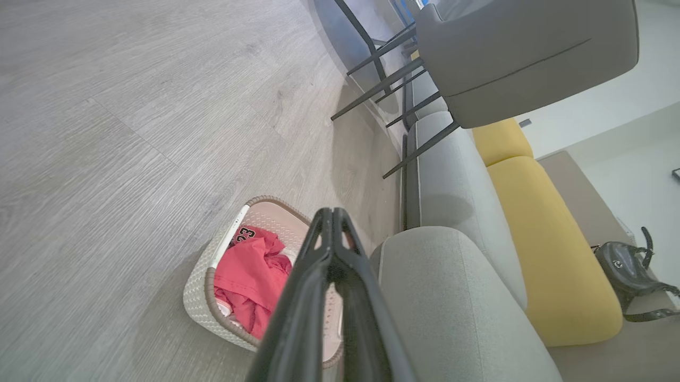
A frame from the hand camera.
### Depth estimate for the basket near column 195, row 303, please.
37 centimeters

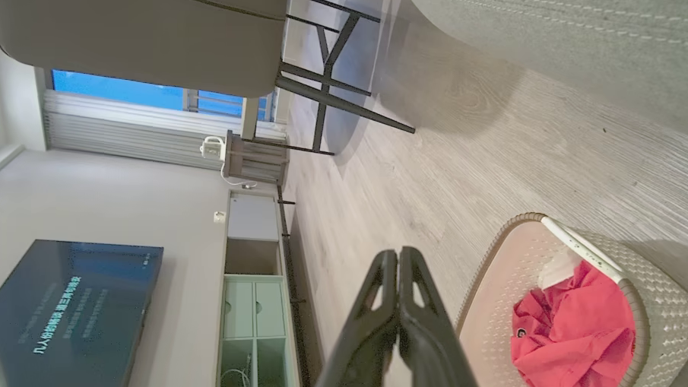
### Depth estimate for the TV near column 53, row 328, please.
206 centimeters

